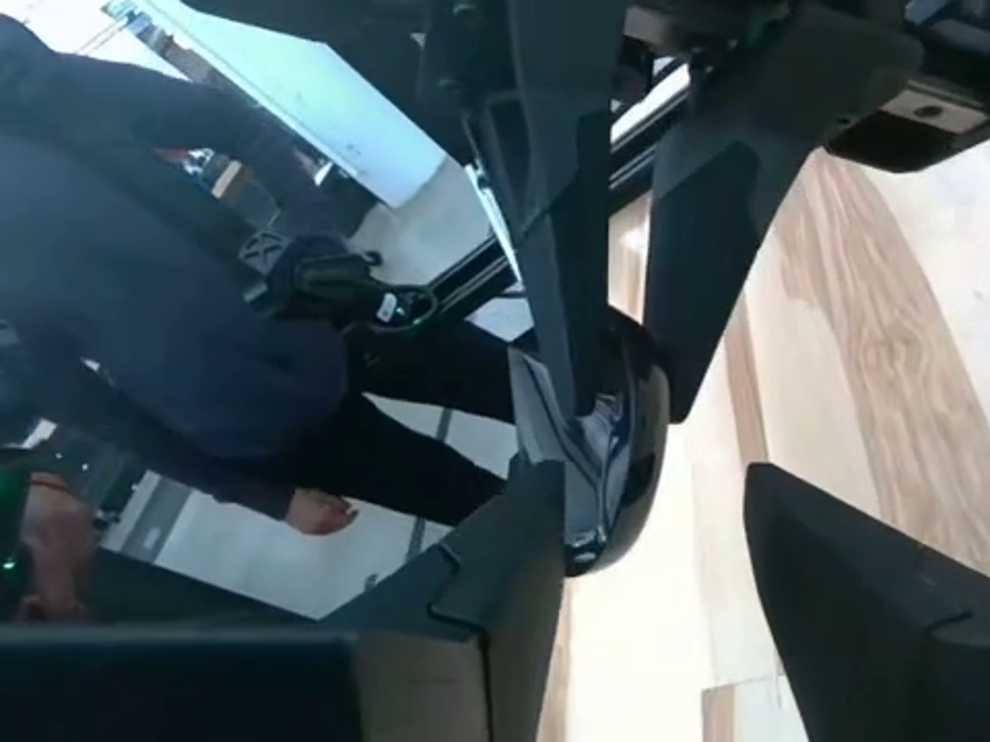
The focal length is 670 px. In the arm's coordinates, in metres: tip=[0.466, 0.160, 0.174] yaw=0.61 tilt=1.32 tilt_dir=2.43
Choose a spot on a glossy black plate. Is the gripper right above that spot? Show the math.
Glossy black plate: at (613, 464)
Spot straight below the gripper: right of the image
Gap right in the image: about -0.009 m
Gap up in the image: about 0.010 m
Image right, in the arm's axes = (cos(yaw), sin(yaw)) = (cos(0.61), sin(0.61)) = (0.820, 0.573)
Image up, in the arm's axes = (-sin(yaw), cos(yaw)) = (-0.573, 0.820)
Move = gap right * image right + gap up * image up = -0.009 * (0.820, 0.573) + 0.010 * (-0.573, 0.820) = (-0.013, 0.003) m
Goal = tip + move = (0.466, 0.160) + (-0.013, 0.003) = (0.453, 0.163) m
Distance to move = sqrt((-0.013)^2 + 0.003^2) = 0.013 m
Lined up (within 0.02 m)? 0.013 < 0.02, so yes
